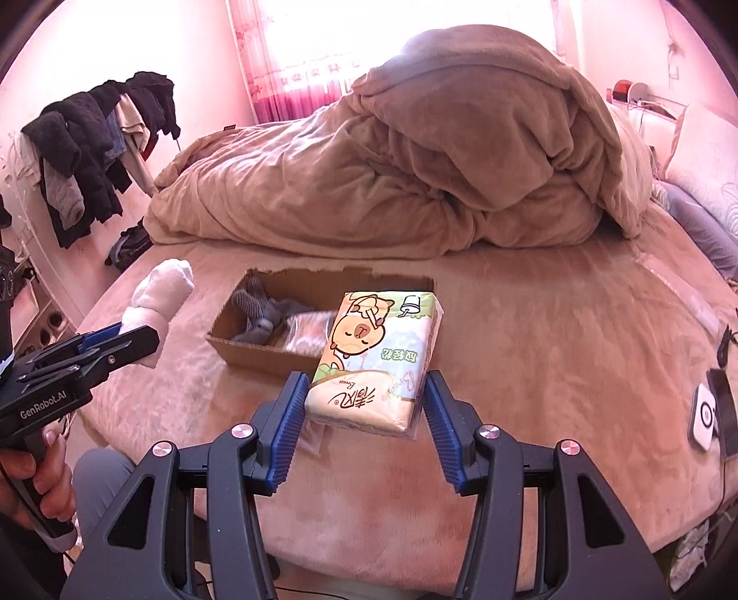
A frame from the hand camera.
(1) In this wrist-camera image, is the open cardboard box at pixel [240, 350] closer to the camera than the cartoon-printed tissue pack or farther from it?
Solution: farther
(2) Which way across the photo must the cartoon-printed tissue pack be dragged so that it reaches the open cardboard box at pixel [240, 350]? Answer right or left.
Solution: left
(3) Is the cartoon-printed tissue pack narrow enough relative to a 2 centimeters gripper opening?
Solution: No
